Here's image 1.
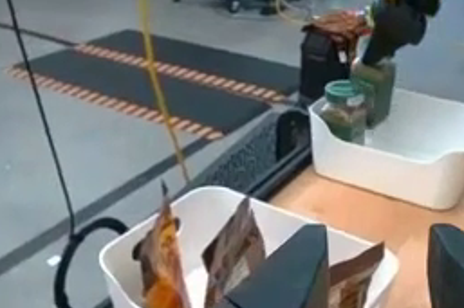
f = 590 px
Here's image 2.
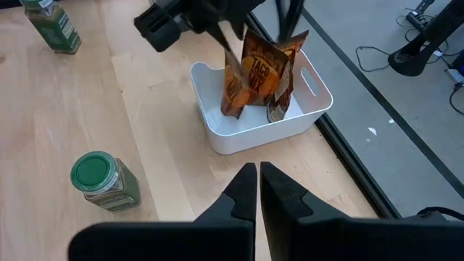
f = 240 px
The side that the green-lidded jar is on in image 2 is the left.
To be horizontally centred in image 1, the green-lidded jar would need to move left.
